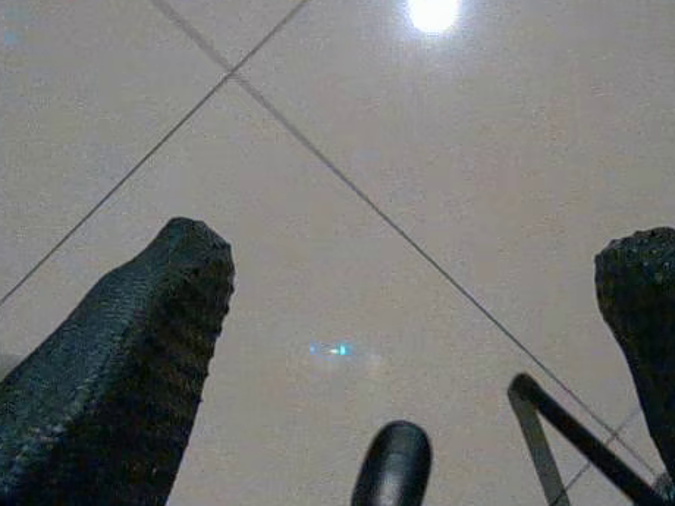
How far does the surface at (325, 470) lie from the point of view of this shot? Around 26 inches
Which sits closer to the camera, the surface at (147, 172) or the surface at (88, 343), in this frame? The surface at (88, 343)
Measure the straight-line distance from the surface at (319, 195) to the surface at (147, 172). Around 8 inches
